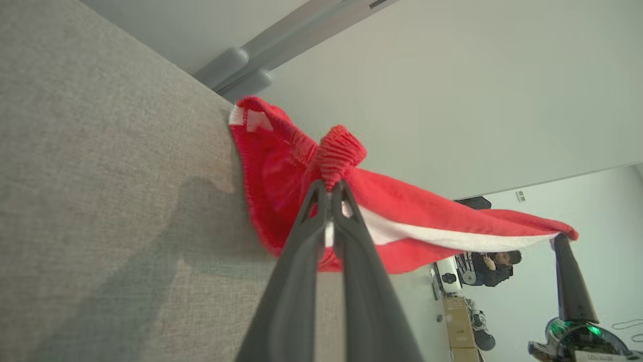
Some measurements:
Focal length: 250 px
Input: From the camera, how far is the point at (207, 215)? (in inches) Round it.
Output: About 7 inches
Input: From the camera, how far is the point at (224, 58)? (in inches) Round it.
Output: About 18 inches
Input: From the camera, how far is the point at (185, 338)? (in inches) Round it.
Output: About 5 inches
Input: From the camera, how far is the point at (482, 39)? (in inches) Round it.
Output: About 17 inches
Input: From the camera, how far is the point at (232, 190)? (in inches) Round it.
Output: About 8 inches
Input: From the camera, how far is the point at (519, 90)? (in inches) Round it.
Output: About 22 inches
